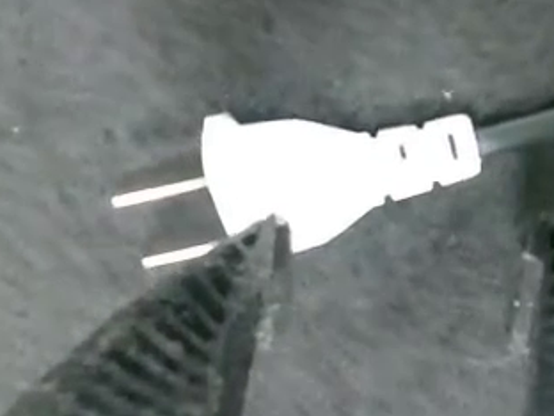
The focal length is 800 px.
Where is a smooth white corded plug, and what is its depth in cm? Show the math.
Pixel: (316, 176)
Endpoints: (113, 197), (479, 160)
Span in pixels = √((479 - 113)² + (197 - 160)²) = 368 px
Actual span ≈ 5.4 cm
Depth = focal length × actual span / span in pixels = 800 × 5.4 / 368 = 11.7 cm
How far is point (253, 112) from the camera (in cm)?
11.3
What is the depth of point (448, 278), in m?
0.127
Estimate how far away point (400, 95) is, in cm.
11.1
